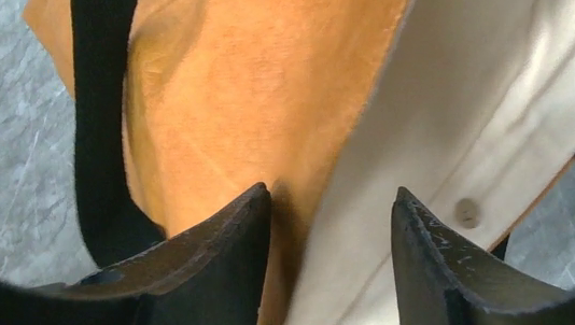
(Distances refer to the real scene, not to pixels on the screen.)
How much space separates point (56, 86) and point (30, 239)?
12.8cm

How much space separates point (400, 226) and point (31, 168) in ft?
1.254

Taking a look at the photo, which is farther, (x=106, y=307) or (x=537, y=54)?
(x=537, y=54)

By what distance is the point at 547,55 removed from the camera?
19.0 cm

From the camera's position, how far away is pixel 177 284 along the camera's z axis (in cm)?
7.6

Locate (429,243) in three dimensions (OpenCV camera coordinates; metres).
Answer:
(0.029, 0.017, 0.093)

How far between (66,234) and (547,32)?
37.4 centimetres

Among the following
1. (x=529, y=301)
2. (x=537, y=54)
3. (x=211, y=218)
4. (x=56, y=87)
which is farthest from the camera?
(x=56, y=87)

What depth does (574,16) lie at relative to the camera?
7.23 inches

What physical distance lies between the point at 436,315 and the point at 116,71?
0.554 feet

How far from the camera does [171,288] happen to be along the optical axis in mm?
73

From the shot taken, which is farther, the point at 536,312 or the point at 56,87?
the point at 56,87

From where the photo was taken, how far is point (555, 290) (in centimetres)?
7.0

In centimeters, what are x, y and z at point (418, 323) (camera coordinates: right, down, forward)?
(2.6, 3.2, 9.0)

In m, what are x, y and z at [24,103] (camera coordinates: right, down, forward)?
(-0.222, -0.051, 0.425)

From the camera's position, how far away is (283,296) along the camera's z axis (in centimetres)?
14.9

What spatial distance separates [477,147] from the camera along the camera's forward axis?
0.198 metres

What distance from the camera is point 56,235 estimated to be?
40.2cm

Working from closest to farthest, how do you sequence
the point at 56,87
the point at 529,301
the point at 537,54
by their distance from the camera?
1. the point at 529,301
2. the point at 537,54
3. the point at 56,87

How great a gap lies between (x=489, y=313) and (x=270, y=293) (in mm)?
111

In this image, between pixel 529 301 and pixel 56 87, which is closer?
pixel 529 301

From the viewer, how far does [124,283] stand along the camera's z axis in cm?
7.7

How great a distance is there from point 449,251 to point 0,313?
7.3 cm
